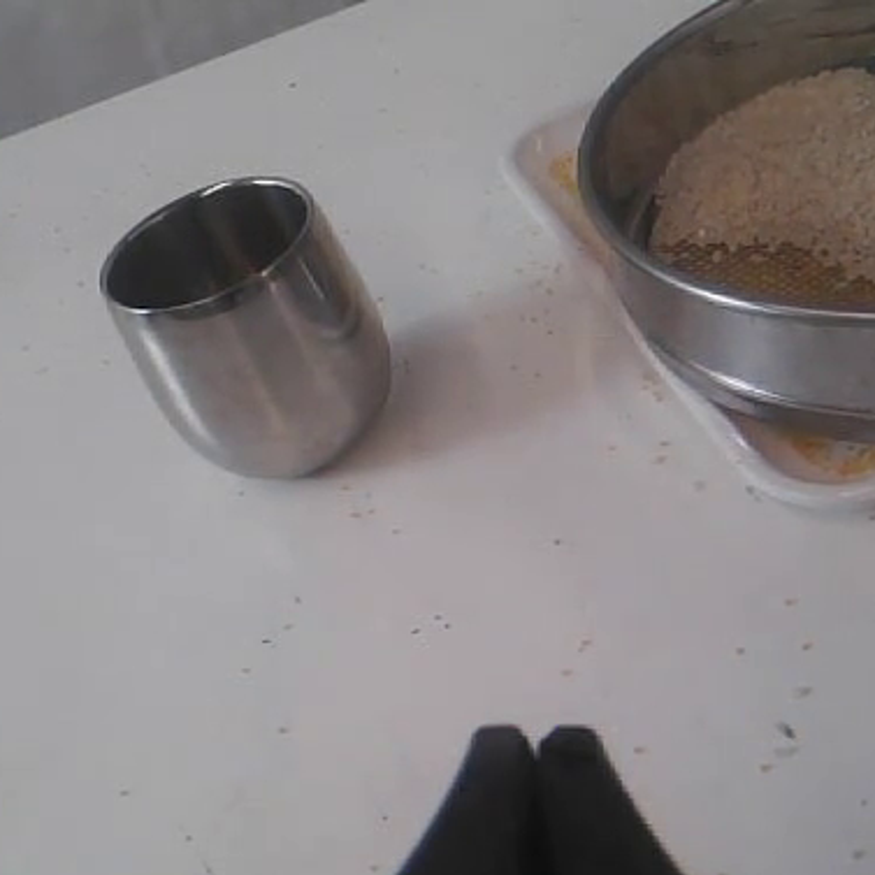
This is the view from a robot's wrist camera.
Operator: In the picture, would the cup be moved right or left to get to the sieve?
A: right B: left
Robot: A
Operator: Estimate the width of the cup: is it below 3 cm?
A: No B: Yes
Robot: A
